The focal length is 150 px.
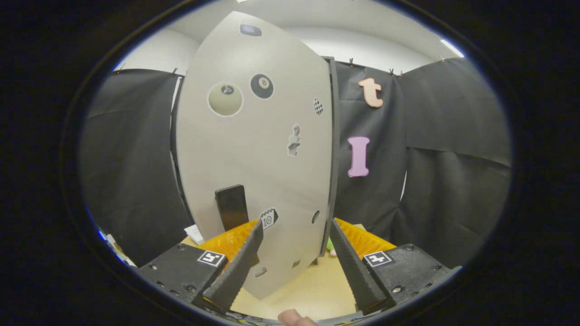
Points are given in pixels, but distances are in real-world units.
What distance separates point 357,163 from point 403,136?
0.483 metres

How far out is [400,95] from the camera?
31.70 inches

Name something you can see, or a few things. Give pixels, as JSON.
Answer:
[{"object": "ceiling strip light", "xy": [451, 47]}, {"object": "cabinet door", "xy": [258, 149]}]

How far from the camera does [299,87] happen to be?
25.7cm

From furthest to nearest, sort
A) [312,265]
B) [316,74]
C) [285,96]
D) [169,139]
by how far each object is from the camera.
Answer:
[169,139]
[312,265]
[316,74]
[285,96]

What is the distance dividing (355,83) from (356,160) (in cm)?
63.9

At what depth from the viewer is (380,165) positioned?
94.1 cm

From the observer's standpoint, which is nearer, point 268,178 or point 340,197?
point 268,178

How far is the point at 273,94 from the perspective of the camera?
0.695 ft

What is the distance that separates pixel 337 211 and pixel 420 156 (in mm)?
777

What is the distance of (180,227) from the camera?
821 millimetres

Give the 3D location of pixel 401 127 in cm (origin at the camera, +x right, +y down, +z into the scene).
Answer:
(80.9, -35.6, 86.6)

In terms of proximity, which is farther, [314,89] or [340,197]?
[340,197]

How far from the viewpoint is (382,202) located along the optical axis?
1007mm

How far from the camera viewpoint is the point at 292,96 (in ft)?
0.811

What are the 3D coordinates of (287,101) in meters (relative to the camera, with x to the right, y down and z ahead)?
(-0.012, -0.138, 0.239)

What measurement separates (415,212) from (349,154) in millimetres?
745

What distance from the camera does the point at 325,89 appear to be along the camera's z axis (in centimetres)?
33.7
